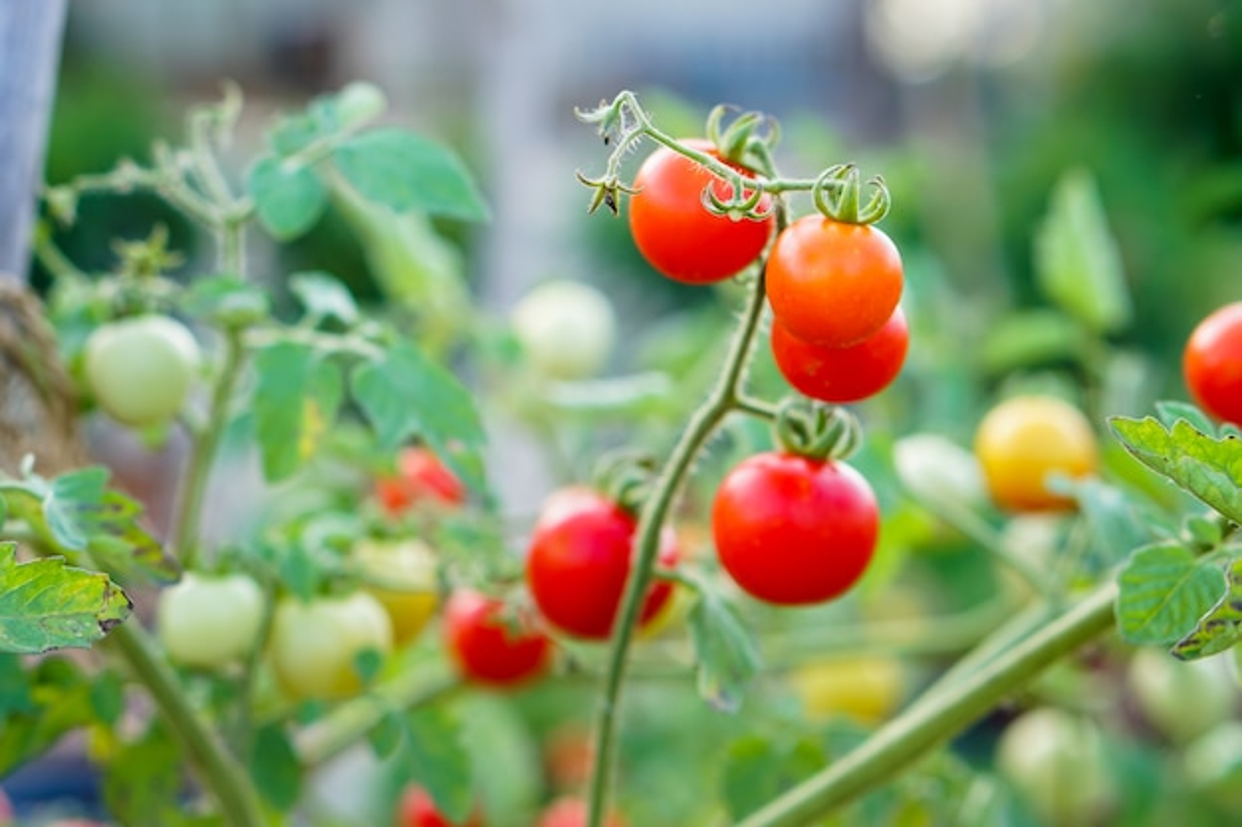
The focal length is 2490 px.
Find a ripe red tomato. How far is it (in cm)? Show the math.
Pixel: (794, 528)
Edge pixels: (713, 516), (875, 538)
Size in pixels = √((875 − 713)² + (538 − 516)²) = 163 px
Actual size ≈ 3.0 cm
Depth = focal length × actual size / size in pixels = 2490 × 3.0 / 163 = 45.8 cm
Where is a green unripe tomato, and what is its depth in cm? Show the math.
Pixel: (326, 643)
Edge pixels: (276, 673), (383, 609)
Size in pixels = √((383 − 276)² + (673 − 609)²) = 125 px
Actual size ≈ 2.8 cm
Depth = focal length × actual size / size in pixels = 2490 × 2.8 / 125 = 55.8 cm
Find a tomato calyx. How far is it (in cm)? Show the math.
Pixel: (816, 429)
Edge pixels: (772, 421), (862, 439)
Size in pixels = √((862 − 772)² + (439 − 421)²) = 92 px
Actual size ≈ 1.7 cm
Depth = focal length × actual size / size in pixels = 2490 × 1.7 / 92 = 46.0 cm
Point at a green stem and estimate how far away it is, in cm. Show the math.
Pixel: (207, 453)
Edge pixels: (181, 562), (237, 332)
Size in pixels = √((237 − 181)² + (562 − 332)²) = 237 px
Actual size ≈ 5.3 cm
Depth = focal length × actual size / size in pixels = 2490 × 5.3 / 237 = 55.7 cm
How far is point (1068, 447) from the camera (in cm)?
61.9
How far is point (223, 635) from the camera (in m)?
0.535
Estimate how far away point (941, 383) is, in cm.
77.7
